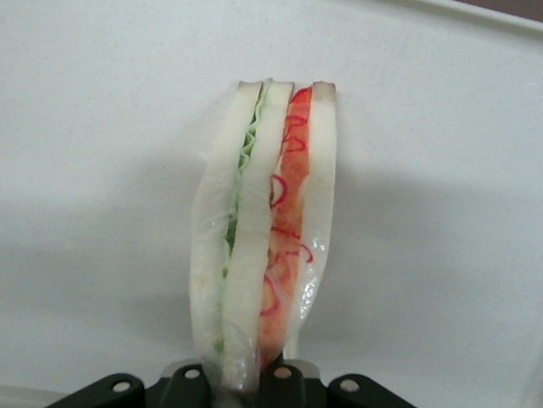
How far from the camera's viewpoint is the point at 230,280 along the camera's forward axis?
5.00 inches

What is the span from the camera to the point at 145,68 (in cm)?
19.1

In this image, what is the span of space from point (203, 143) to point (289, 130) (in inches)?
2.03

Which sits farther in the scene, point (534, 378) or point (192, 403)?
point (534, 378)

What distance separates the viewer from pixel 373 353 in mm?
232

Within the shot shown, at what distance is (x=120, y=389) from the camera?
0.351 feet

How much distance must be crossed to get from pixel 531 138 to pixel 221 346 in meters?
0.18

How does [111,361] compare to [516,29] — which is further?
[111,361]

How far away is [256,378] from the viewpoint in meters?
0.12

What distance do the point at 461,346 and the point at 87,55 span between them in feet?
0.84

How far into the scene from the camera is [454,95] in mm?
196

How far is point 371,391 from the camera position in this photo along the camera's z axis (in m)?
0.11

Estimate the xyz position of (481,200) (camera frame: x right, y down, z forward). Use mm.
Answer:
(112, -2, 209)

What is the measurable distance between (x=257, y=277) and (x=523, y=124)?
0.16 m

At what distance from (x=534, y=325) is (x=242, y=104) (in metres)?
0.21

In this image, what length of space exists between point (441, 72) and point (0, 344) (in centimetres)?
28.0

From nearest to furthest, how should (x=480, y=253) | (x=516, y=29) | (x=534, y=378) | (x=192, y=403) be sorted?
(x=192, y=403), (x=516, y=29), (x=480, y=253), (x=534, y=378)

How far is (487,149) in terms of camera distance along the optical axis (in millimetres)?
203

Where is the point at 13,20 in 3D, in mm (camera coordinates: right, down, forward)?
(-117, -83, 185)

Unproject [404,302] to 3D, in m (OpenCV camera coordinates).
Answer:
(0.076, 0.056, 0.223)

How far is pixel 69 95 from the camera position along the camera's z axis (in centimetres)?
19.4

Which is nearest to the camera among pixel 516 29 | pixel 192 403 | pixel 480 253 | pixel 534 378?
pixel 192 403
